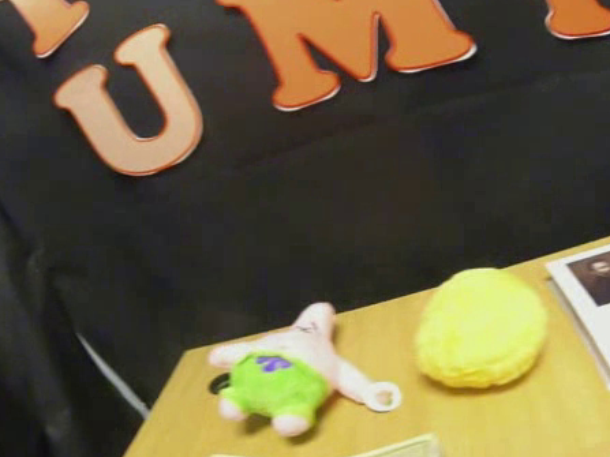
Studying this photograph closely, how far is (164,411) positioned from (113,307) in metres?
0.402

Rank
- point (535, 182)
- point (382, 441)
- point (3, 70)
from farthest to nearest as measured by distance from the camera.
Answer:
point (3, 70) > point (535, 182) > point (382, 441)

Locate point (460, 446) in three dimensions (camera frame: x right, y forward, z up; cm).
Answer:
(16.8, 38.9, -24.8)

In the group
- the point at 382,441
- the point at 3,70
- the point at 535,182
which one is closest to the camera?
the point at 382,441

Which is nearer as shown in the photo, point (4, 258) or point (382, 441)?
point (382, 441)

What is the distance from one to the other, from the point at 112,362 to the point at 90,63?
0.827 metres

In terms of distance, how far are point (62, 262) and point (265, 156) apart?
22.68 inches

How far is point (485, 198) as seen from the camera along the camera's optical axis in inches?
29.25

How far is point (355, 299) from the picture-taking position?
855 millimetres

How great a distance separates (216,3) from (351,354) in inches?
28.03

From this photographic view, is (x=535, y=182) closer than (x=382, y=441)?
No

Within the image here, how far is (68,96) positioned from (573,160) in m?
0.968

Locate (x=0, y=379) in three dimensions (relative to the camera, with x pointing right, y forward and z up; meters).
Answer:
(-0.644, 0.736, -0.346)

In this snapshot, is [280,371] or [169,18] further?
[169,18]

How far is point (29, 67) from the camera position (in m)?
0.790

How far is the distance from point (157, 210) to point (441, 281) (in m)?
0.573

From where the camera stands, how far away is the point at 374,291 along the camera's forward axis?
2.759 feet

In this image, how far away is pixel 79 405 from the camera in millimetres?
870

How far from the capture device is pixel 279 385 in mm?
481

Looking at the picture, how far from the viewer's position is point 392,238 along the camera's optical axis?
0.799 metres

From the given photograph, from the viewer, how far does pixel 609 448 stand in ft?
0.994

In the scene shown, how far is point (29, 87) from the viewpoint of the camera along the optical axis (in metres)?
0.807

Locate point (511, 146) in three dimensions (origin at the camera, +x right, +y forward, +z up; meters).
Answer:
(0.352, 0.703, 0.171)
